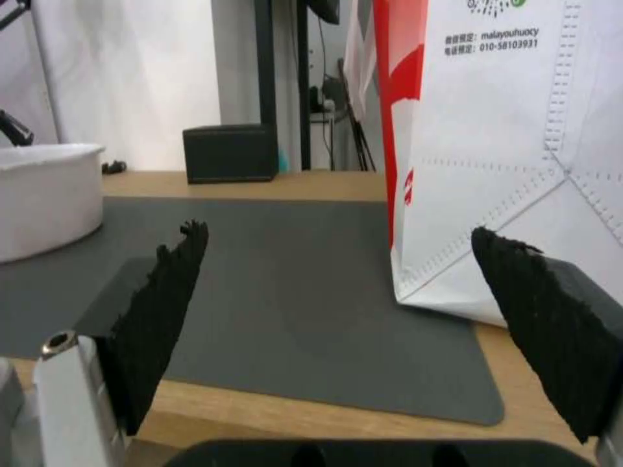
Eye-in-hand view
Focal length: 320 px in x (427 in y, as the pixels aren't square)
Q: What's the distance to the point at (156, 427) from the camera position?
A: 21.8 centimetres
Q: camera to the point at (496, 152) distance pls
A: 22.4 centimetres
Q: Between the point at (243, 122) and the point at (608, 149), which is further from where the shot was taken?
A: the point at (243, 122)
